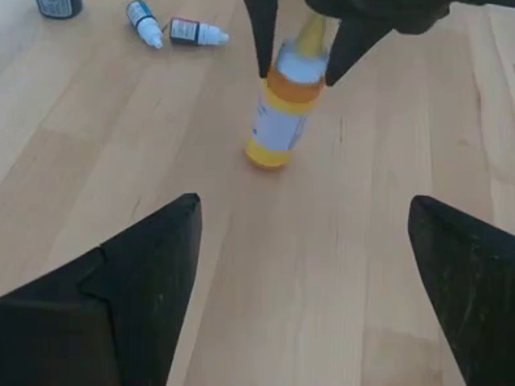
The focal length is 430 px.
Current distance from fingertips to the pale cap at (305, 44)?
142 millimeters.
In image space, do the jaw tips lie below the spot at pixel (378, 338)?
No.
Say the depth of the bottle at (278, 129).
267 millimeters.
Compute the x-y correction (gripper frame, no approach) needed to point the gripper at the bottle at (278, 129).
Left: 4 millimeters, down: 24 millimeters.
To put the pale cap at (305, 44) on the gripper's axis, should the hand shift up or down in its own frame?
Up.
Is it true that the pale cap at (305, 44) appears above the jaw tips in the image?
Yes.
